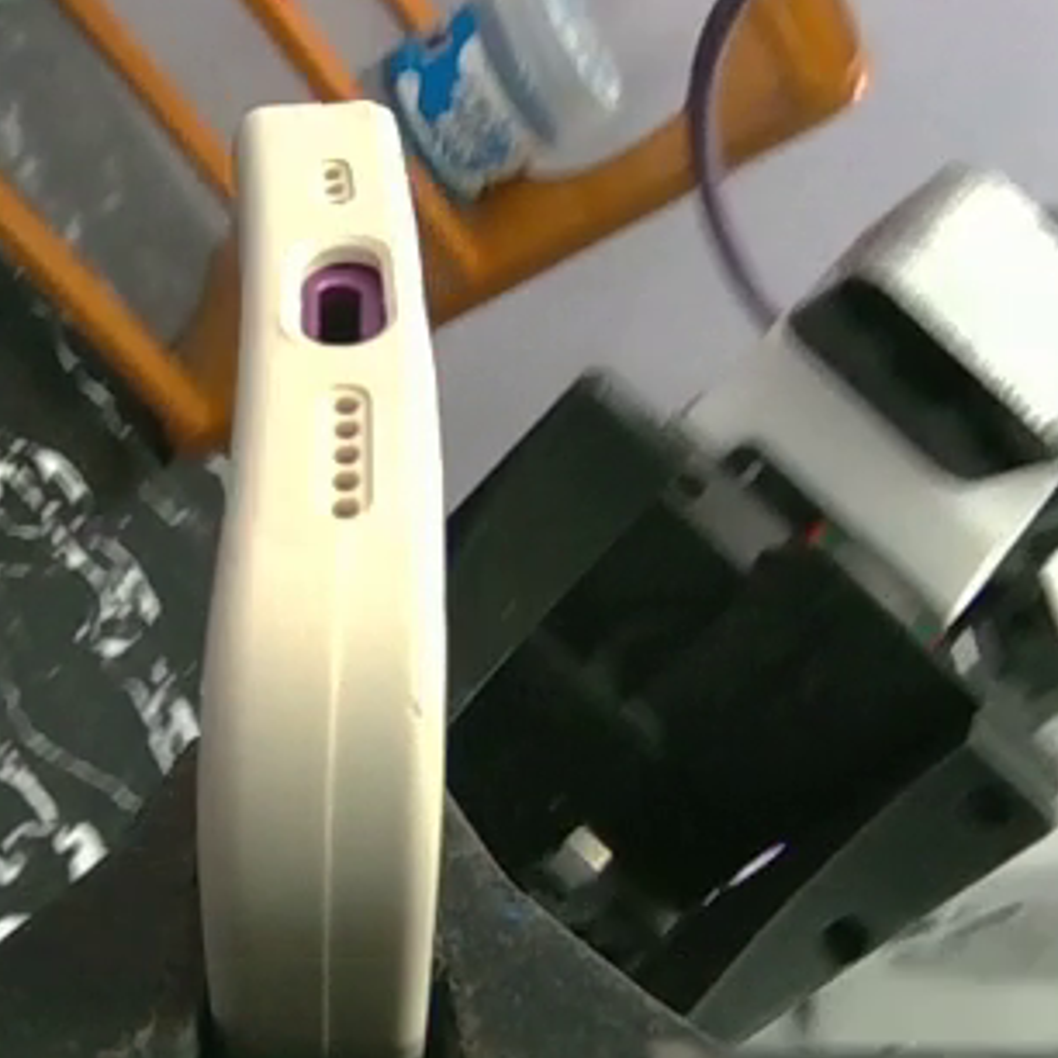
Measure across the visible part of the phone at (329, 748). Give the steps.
True span ≈ 1.2 cm
Opposite edges: (202, 748), (440, 748)
Apparent span = 440 - 202 = 238 px
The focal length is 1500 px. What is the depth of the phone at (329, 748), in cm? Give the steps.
Distance = focal length × true span / apparent span = 1500 × 1.2 / 238 = 7.6 cm
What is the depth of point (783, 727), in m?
0.27
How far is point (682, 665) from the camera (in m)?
0.27
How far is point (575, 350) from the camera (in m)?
0.77
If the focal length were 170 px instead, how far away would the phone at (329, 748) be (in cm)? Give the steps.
Distance = focal length × true span / apparent span = 170 × 1.2 / 238 = 0.9 cm
